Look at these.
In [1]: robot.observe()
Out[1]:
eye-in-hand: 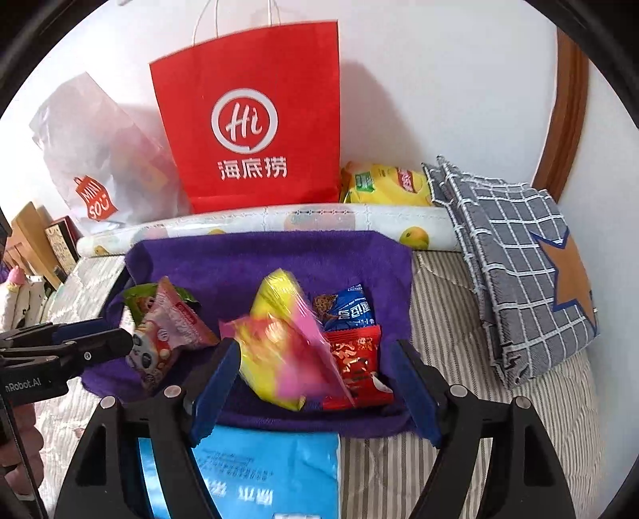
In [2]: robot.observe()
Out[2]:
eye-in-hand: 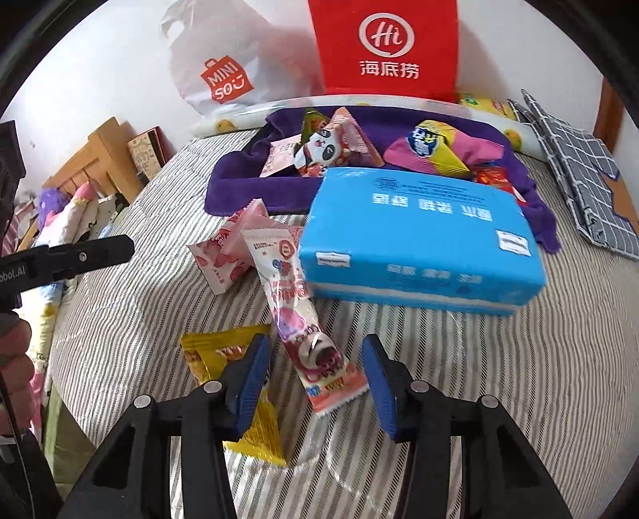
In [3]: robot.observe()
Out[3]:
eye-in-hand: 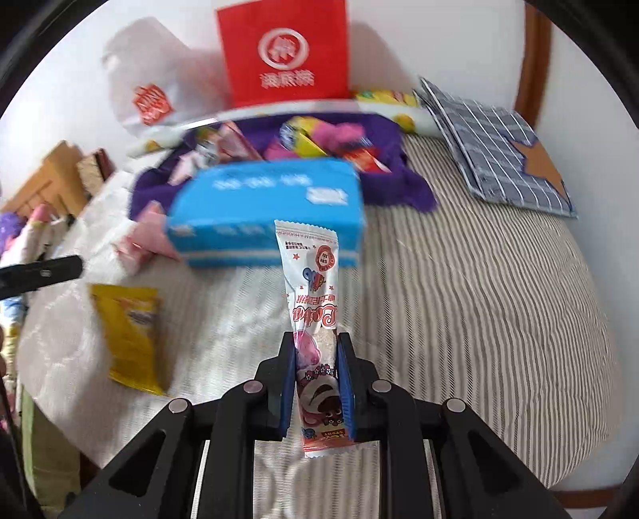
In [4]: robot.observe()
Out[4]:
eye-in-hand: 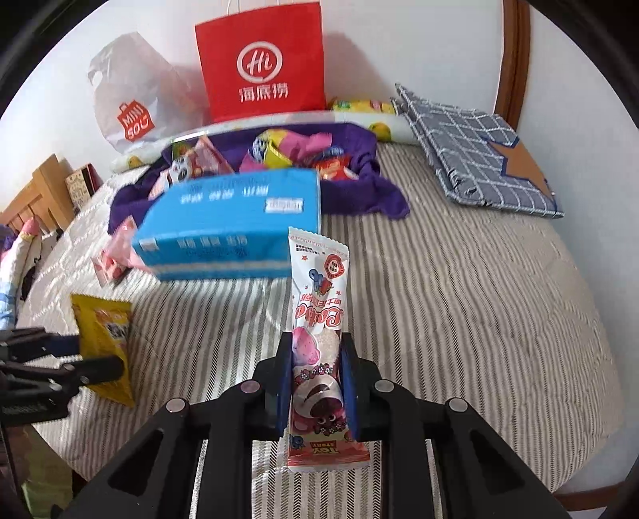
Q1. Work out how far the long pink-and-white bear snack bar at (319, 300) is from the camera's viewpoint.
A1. Looks like 11.5 centimetres.

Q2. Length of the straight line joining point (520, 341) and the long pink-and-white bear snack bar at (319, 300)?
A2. That's roughly 18.5 centimetres.

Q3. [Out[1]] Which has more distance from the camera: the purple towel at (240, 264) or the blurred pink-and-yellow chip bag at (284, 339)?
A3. My answer is the purple towel.

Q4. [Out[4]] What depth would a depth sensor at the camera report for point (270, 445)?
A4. About 12.5 centimetres from the camera.

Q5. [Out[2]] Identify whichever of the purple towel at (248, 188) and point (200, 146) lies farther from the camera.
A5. Point (200, 146) is deeper.

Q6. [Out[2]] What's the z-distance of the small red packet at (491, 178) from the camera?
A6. Somewhere near 18.8 centimetres.

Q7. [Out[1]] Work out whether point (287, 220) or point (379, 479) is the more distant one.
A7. The farther one is point (287, 220).

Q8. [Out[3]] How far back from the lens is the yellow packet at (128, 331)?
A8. About 13.9 centimetres from the camera.

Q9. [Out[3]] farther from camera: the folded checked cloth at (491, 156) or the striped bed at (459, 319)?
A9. The folded checked cloth is the farther one.

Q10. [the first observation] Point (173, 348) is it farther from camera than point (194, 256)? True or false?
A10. false

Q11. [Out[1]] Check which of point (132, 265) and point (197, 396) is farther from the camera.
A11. Point (132, 265), I'd say.

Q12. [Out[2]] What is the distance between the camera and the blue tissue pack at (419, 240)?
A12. Approximately 12.3 centimetres.

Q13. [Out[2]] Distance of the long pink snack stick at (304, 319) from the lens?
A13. About 13.9 centimetres.

